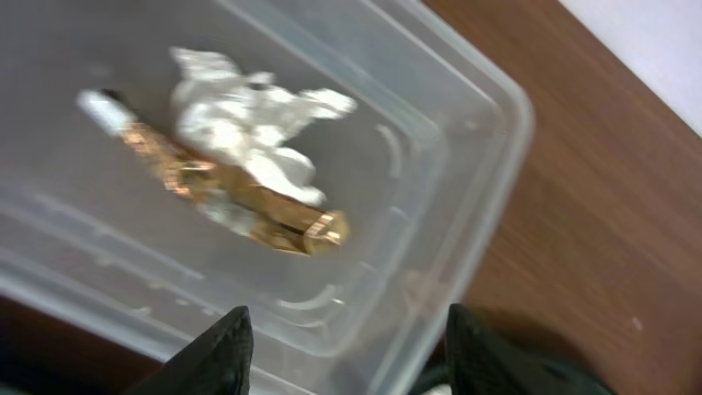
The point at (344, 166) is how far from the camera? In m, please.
0.264
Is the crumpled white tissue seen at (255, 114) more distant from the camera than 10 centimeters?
yes
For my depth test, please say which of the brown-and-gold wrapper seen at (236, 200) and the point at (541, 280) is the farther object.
point at (541, 280)
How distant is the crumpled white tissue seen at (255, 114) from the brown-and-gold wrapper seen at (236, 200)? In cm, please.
5.1
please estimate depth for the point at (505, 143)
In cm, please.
18.8
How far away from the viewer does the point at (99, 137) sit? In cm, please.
22.3
